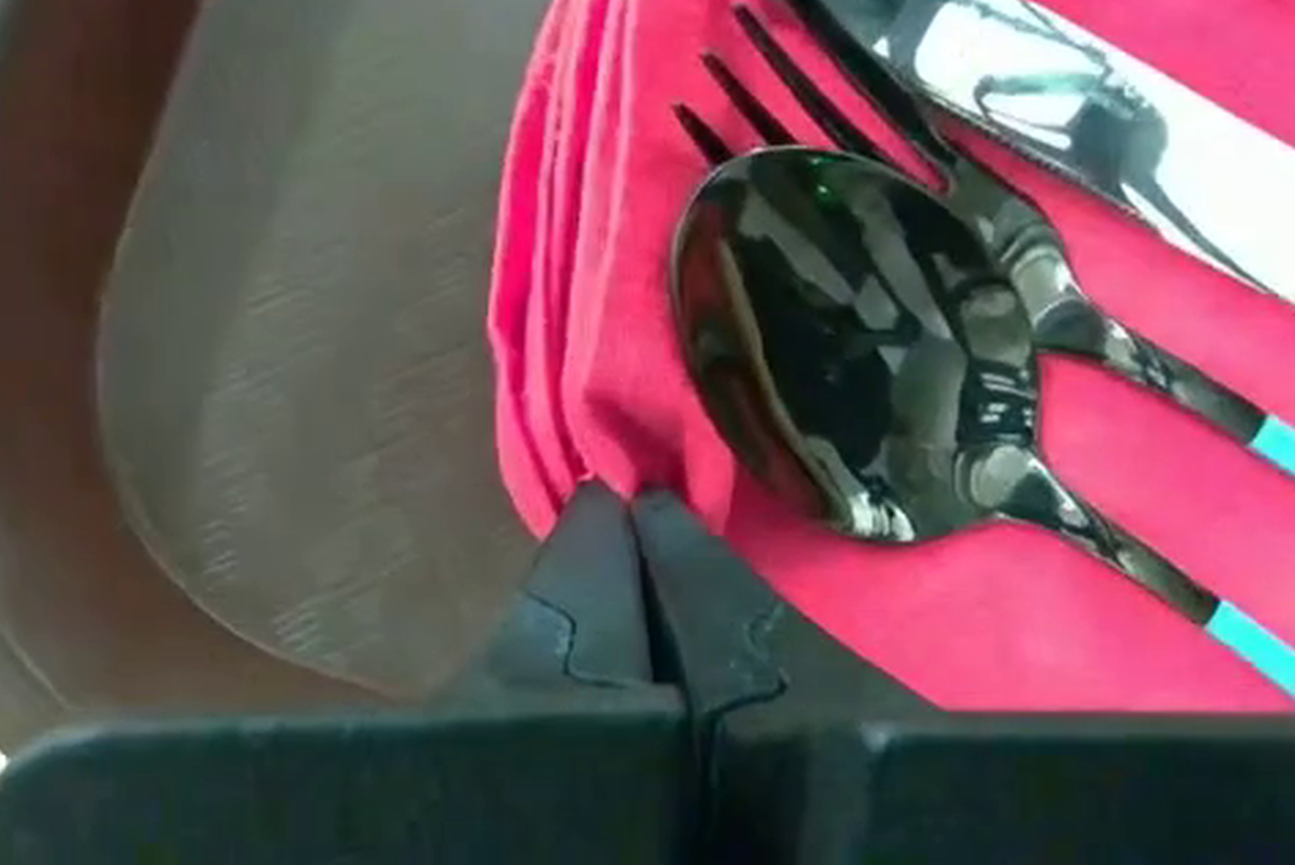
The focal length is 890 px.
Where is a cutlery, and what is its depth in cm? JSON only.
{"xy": [1076, 330], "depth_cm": 12.5}
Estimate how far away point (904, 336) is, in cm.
12.2
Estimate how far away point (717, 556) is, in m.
0.084
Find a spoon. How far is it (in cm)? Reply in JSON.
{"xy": [857, 333], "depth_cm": 12.1}
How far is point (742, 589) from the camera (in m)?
0.076
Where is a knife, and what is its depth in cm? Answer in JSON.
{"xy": [1093, 113], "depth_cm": 12.3}
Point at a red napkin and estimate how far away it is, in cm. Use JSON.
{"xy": [989, 616], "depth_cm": 12.5}
